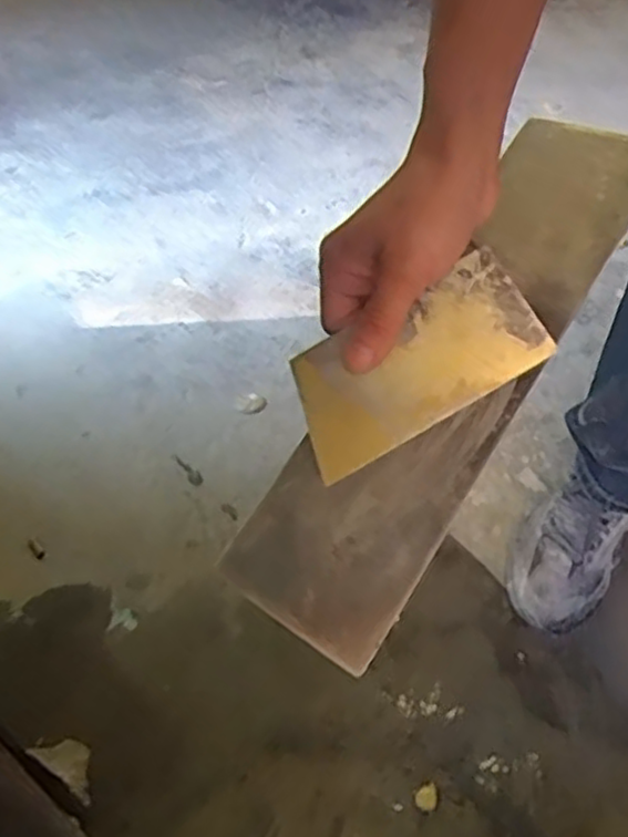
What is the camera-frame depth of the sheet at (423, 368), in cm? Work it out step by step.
Edges: (307, 434), (526, 301)
Physical size across the view: about 13.8 cm
Size in pixels = sqrt((526 - 307)^2 + (434 - 301)^2) = 256 px
Focal length: about 760 px
Distance from the camera = focal length * physical size / size in pixels = 760 * 13.8 / 256 = 41.0 cm
